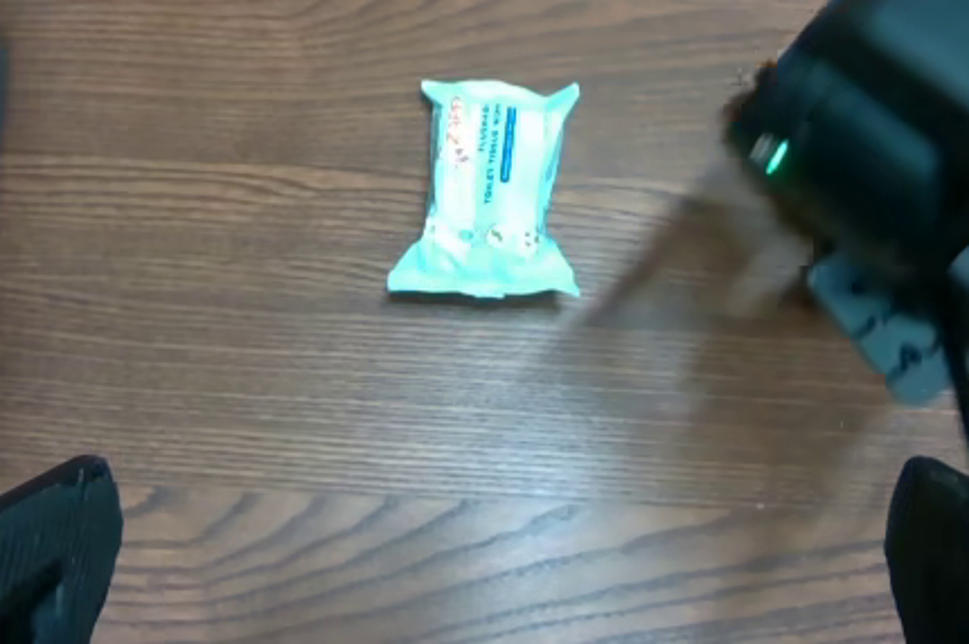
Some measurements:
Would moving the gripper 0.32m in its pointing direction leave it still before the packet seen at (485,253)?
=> No
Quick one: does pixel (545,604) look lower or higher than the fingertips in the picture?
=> Lower
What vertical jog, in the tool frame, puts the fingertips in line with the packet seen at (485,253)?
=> Down: 0.083m
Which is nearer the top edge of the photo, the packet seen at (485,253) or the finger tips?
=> The packet seen at (485,253)
